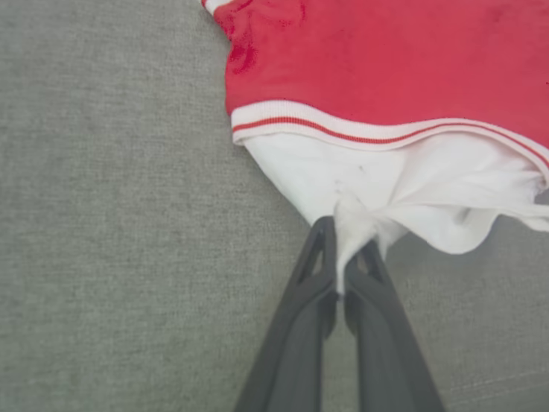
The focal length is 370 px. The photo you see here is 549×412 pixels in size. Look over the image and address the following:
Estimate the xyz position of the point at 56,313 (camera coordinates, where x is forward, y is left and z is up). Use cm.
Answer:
(15.0, 7.7, -3.9)

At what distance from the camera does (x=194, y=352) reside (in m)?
0.148

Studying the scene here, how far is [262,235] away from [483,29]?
0.699ft

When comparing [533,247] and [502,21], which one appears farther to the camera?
[502,21]

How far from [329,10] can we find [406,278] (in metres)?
0.163

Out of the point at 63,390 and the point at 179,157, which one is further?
the point at 179,157

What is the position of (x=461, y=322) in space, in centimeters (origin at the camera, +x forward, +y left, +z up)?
(15.7, -8.6, -5.5)

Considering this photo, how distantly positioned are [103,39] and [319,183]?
0.128m

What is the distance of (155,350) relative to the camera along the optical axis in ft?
0.484

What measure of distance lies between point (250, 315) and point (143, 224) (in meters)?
0.057

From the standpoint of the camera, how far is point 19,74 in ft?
0.594

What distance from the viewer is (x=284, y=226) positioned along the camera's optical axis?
0.545 ft

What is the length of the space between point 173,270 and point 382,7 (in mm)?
202

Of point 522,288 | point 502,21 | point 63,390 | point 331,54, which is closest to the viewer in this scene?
point 63,390

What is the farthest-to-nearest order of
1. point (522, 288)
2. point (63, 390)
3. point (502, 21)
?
1. point (502, 21)
2. point (522, 288)
3. point (63, 390)

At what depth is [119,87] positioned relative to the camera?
0.597 ft

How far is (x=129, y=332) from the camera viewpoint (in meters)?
0.149

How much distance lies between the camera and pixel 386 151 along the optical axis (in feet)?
0.536

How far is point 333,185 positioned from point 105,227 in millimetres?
92

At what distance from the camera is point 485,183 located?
151 mm

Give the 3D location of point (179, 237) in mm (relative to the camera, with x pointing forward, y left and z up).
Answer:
(161, 37, -13)

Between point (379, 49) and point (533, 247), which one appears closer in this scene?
point (533, 247)

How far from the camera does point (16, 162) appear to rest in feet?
0.545
